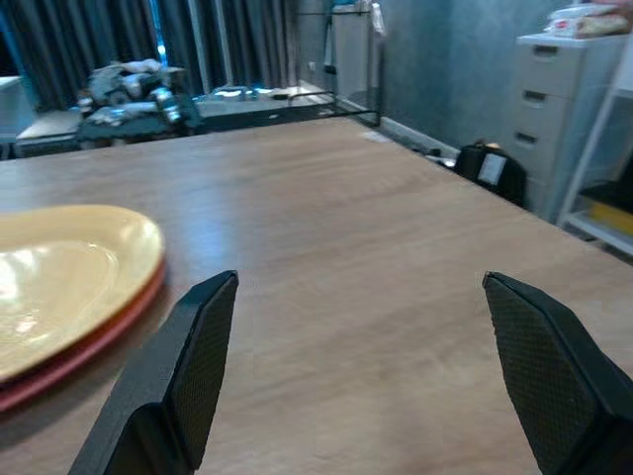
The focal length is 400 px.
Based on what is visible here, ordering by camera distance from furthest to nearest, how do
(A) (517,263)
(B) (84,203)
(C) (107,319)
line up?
(B) (84,203)
(A) (517,263)
(C) (107,319)

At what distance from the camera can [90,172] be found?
50.6 cm

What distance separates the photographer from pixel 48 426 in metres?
0.184

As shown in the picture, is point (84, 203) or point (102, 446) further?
point (84, 203)

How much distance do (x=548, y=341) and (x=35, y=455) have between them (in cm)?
20.5

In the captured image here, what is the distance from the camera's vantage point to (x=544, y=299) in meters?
0.087

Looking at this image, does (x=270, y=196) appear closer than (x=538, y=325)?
No

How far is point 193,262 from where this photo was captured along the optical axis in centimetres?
30.4

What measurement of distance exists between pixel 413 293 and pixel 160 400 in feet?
0.716

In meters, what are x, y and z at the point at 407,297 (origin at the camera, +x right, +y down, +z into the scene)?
(0.059, 0.042, 0.260)

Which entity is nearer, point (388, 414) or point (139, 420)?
point (139, 420)

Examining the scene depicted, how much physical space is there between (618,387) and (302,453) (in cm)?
13.5

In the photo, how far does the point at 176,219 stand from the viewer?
37.8cm

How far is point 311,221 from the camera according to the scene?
36.6 centimetres

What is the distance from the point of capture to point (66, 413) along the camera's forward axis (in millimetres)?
190

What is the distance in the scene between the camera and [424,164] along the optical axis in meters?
0.487

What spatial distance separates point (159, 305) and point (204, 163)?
0.298m

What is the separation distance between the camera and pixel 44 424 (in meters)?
0.185

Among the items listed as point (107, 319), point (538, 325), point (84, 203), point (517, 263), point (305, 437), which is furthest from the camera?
point (84, 203)

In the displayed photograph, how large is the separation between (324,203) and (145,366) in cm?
33.6

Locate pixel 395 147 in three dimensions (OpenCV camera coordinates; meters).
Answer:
(0.106, -0.117, 0.549)

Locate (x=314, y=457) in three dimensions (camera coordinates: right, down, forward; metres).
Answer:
(-0.002, 0.094, 0.167)

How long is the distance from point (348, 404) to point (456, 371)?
0.059 m
